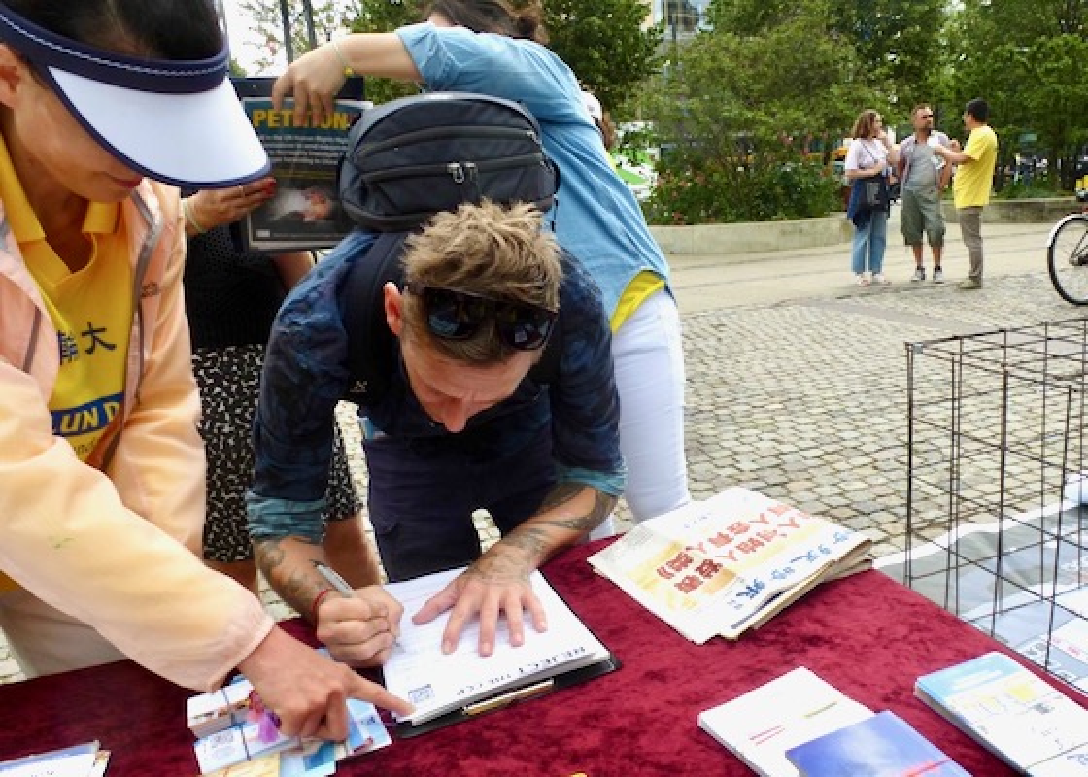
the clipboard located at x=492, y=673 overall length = 271mm
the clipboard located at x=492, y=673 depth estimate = 1585mm
